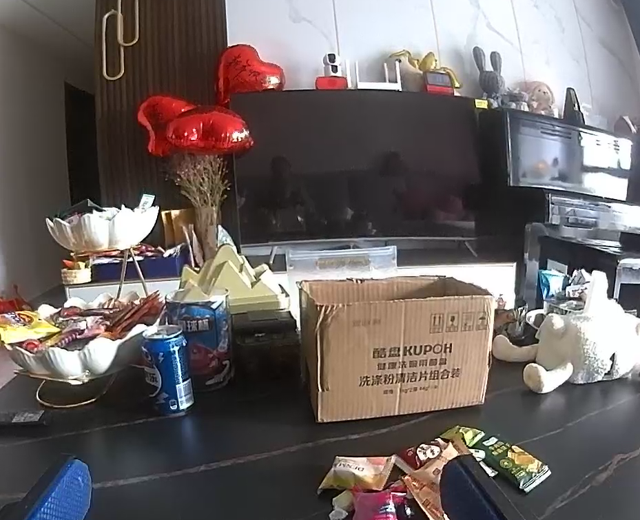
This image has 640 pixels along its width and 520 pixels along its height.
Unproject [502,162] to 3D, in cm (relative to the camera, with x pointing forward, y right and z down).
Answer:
(184.4, 86.3, -48.3)

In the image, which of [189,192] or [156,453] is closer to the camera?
[156,453]

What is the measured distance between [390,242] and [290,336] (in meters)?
1.41

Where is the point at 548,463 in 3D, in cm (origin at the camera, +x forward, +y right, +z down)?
(38.3, 26.4, 20.9)

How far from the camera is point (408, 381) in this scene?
19.26 inches

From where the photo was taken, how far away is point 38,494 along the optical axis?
70mm

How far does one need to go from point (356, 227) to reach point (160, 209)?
91.1 cm

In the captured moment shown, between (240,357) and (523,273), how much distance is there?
60.86 inches

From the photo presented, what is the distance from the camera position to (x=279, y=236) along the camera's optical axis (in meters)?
1.90

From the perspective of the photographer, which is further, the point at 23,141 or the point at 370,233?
the point at 23,141

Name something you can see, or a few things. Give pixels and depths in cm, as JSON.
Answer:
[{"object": "open cardboard box", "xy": [397, 348], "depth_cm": 48.0}, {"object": "dark marble-look table", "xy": [200, 489], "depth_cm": 36.0}, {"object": "white plush toy", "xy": [590, 344], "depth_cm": 55.0}, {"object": "blue can", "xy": [167, 369], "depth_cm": 48.9}, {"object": "remote", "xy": [5, 419], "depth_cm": 43.5}, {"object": "blue snack bag", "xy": [200, 330], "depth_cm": 56.1}]

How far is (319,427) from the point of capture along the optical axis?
0.48 m

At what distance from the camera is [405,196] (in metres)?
1.94

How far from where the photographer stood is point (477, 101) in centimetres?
187.9

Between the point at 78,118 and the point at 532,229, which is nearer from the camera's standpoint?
the point at 532,229

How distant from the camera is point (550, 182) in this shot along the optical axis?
1870 millimetres

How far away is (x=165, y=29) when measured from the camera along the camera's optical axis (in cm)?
176.3

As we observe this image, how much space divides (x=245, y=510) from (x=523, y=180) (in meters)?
1.94
